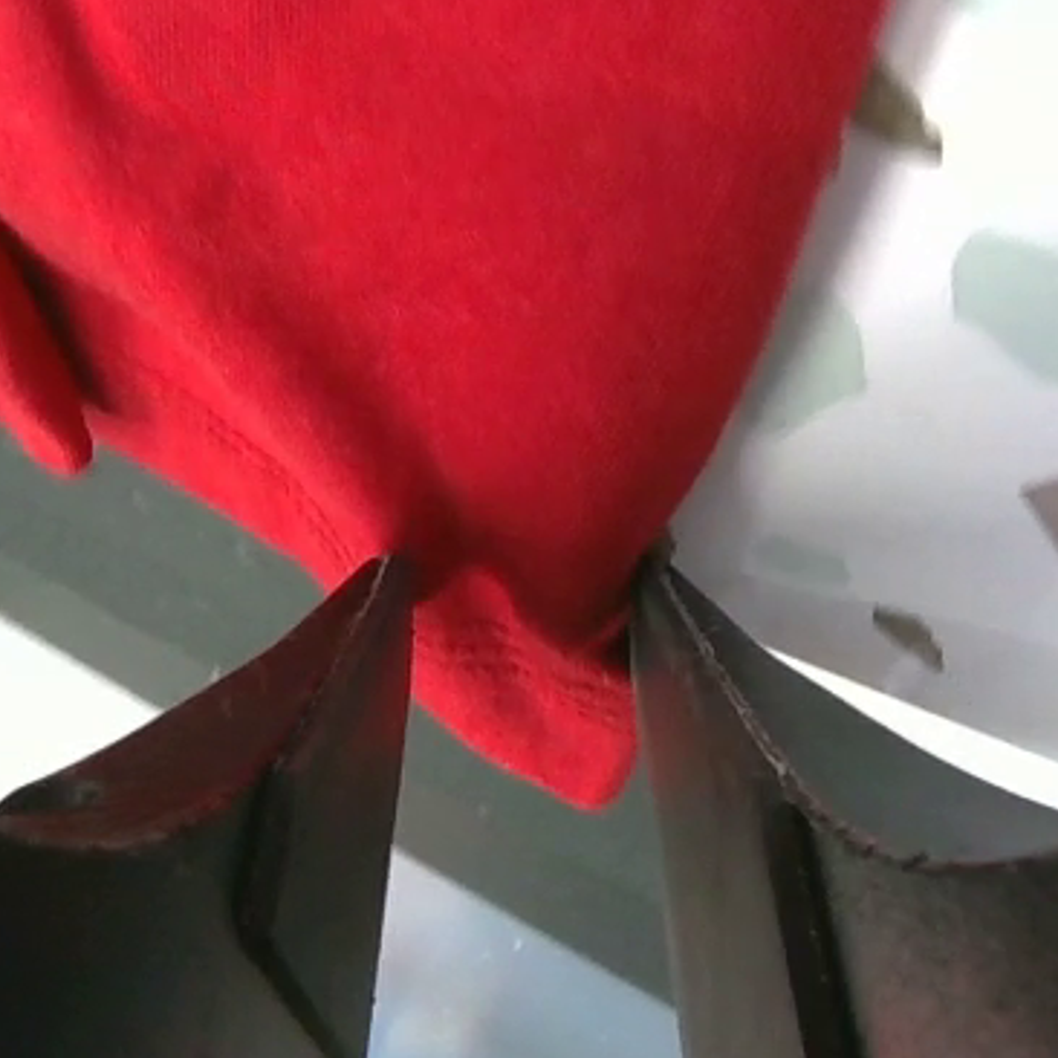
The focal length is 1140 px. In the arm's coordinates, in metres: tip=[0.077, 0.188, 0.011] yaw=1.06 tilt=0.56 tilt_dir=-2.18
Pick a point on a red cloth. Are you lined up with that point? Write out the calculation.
Red cloth: pixel (319, 114)
Spot straight below the gripper: (521, 571)
Offset right in the picture ≈ -0.021 m
Offset up in the picture ≈ 0.063 m
Picture right, in the arm's axes = (cos(yaw), sin(yaw)) = (cos(1.06), sin(1.06)) = (0.489, 0.872)
Picture up, in the arm's axes = (-sin(yaw), cos(yaw)) = (-0.872, 0.489)
Move = offset right × picture right + offset up × picture up = -0.021 × (0.489, 0.872) + 0.063 × (-0.872, 0.489) = (-0.065, 0.012) m
New position = tip + move = (0.077, 0.188) + (-0.065, 0.012) = (0.012, 0.200) m
Distance to move = √((-0.065)² + 0.012²) = 0.066 m
Lined up (within 0.02 m)? 0.066 ≥ 0.02, so no
